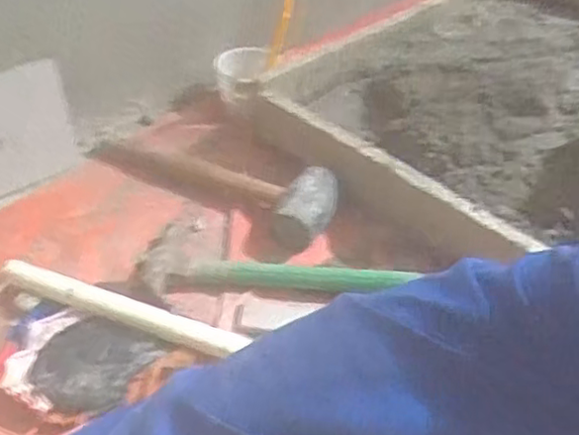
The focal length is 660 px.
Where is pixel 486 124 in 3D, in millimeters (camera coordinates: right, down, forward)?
(264, -125, 888)

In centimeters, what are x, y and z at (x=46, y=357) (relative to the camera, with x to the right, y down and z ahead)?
(-23.1, 13.2, 63.1)

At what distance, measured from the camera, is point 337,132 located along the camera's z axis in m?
0.81

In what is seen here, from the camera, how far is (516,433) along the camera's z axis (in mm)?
280

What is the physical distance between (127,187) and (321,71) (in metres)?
0.31

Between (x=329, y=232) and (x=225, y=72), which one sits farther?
(x=225, y=72)

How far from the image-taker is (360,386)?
302 mm

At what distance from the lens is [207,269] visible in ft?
2.41

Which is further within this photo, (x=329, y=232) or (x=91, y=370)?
(x=329, y=232)

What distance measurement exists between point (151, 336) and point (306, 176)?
0.26m

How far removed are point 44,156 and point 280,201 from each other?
322 millimetres

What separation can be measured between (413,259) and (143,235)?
0.32 metres

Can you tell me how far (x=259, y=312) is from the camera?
2.304 ft

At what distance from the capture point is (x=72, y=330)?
66.3 centimetres

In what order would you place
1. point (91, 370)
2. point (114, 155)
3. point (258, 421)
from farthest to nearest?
1. point (114, 155)
2. point (91, 370)
3. point (258, 421)

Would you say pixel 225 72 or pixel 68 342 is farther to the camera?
pixel 225 72

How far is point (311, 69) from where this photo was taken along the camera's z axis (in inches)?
35.58

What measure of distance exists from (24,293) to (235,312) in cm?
21.7

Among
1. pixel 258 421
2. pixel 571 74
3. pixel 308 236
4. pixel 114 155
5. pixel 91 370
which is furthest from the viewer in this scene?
pixel 571 74

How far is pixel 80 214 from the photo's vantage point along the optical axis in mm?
805

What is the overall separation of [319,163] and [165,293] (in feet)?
0.89

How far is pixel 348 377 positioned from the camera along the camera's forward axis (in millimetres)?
305

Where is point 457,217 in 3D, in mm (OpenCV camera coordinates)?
(180, 0, 713)
